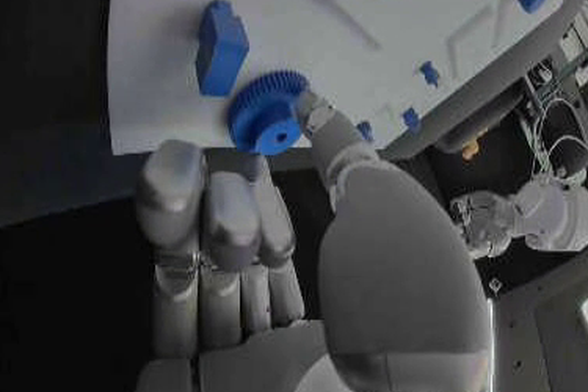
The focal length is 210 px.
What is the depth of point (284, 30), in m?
0.09
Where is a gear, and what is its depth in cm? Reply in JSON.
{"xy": [267, 113], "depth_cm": 11.8}
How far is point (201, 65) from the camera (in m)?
0.07
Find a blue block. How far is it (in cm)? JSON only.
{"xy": [221, 46], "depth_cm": 5.7}
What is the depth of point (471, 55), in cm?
16.9
